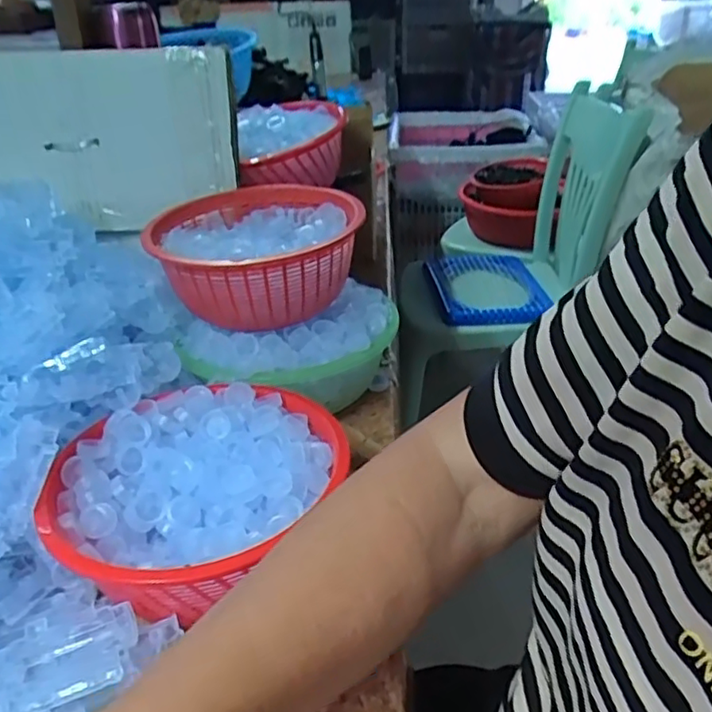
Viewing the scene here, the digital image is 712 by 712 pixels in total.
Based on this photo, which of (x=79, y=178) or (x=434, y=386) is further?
(x=434, y=386)

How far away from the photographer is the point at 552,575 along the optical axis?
28.3 cm

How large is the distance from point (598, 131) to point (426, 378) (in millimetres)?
770

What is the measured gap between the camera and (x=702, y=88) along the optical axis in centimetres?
133.6

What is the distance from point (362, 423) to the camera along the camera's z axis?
22.40 inches

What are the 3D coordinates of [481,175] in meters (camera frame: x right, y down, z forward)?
(0.377, -0.542, 1.907)

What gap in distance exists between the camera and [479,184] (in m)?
1.89

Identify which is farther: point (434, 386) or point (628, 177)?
point (434, 386)

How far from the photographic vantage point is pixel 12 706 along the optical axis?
31.3 centimetres

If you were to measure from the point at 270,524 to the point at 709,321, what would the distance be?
250 mm

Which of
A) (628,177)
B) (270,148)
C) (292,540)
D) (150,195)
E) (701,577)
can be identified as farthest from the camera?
(628,177)

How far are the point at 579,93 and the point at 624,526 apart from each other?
5.268 feet

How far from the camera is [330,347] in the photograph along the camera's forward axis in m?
0.53

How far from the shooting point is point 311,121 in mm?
764

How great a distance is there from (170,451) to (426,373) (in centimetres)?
98.0

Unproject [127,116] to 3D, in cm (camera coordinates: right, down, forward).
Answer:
(-23.5, -24.6, 65.3)

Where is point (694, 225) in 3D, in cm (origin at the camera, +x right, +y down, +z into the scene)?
(12.6, -4.9, 23.7)

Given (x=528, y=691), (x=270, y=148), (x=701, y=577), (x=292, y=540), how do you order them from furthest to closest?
(x=270, y=148) > (x=528, y=691) > (x=292, y=540) > (x=701, y=577)

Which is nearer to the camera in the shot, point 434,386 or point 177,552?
point 177,552

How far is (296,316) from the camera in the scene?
1.727 ft

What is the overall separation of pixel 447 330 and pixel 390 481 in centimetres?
108.9

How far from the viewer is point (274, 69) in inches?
73.29

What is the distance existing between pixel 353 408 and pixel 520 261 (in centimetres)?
130.5
